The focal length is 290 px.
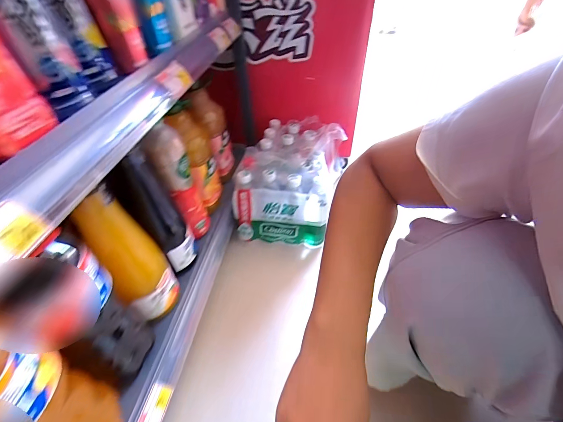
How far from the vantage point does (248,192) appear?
726 millimetres

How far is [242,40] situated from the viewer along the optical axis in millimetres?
786

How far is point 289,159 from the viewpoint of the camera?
769 millimetres

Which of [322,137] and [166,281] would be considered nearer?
[166,281]

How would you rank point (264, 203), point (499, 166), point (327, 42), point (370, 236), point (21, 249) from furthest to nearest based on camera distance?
1. point (327, 42)
2. point (264, 203)
3. point (370, 236)
4. point (21, 249)
5. point (499, 166)

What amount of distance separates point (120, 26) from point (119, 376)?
0.52 meters

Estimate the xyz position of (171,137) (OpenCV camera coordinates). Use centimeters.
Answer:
(-21.2, -14.2, 55.7)

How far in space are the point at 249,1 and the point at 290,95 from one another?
0.924ft

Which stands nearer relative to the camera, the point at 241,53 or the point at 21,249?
the point at 21,249

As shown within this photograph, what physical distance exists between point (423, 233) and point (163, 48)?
49.0 cm

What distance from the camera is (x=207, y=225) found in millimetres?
705

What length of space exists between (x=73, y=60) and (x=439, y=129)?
387 millimetres

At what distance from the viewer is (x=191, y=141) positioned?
0.64 m

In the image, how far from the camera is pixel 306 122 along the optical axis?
0.87 meters

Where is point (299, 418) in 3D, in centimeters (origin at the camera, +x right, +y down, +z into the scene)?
(1.5, 16.7, 23.2)

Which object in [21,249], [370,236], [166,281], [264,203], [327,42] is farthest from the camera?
[327,42]

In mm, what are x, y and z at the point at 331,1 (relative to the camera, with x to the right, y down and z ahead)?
(118, -499, 684)

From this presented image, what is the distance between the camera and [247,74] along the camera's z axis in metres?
0.89

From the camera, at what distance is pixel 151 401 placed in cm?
47.8

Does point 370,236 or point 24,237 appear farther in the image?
point 370,236

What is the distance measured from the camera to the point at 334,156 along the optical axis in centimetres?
95.1

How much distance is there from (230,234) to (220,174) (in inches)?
6.85

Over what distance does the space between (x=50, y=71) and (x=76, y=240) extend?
196 millimetres
